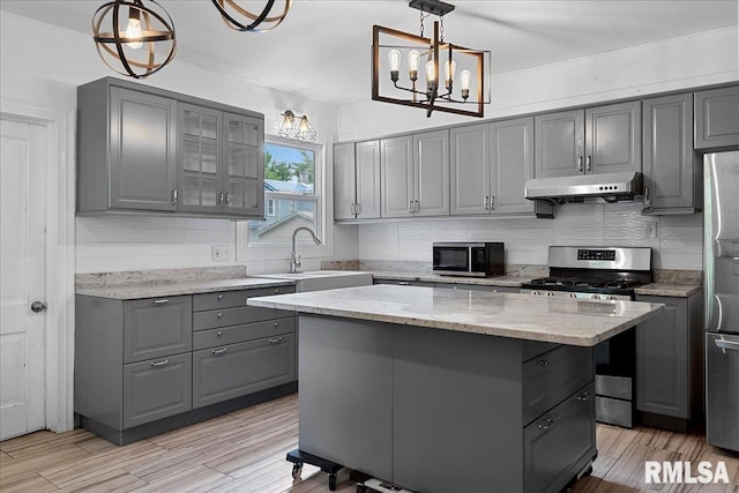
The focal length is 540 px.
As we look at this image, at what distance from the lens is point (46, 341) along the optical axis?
360 centimetres

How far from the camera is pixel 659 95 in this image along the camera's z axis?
377 cm

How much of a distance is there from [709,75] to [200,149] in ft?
11.8

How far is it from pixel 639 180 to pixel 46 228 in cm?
406

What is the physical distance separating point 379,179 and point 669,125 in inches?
101

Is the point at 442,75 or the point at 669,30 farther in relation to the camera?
the point at 442,75

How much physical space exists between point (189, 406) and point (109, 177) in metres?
1.62

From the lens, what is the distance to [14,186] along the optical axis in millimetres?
3488

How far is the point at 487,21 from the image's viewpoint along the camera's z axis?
11.6ft

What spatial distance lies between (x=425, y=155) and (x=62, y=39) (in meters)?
2.98

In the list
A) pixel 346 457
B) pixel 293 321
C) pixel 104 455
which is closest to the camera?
pixel 346 457

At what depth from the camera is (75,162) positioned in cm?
368

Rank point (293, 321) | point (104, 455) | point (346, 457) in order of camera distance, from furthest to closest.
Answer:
point (293, 321), point (104, 455), point (346, 457)

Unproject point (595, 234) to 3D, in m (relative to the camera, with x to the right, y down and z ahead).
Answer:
(1.82, -0.09, 4.35)

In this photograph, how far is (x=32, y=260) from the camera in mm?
3564

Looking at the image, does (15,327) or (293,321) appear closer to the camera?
(15,327)

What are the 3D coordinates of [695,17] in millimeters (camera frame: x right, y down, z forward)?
(2094, -1467, 3457)

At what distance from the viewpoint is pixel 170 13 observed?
3.39m

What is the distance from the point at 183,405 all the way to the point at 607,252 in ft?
11.0

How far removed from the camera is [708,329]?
324 cm

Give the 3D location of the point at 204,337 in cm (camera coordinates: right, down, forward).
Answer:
(-115, 64, 377)

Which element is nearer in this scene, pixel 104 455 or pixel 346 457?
pixel 346 457

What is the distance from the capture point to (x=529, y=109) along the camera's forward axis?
446 cm
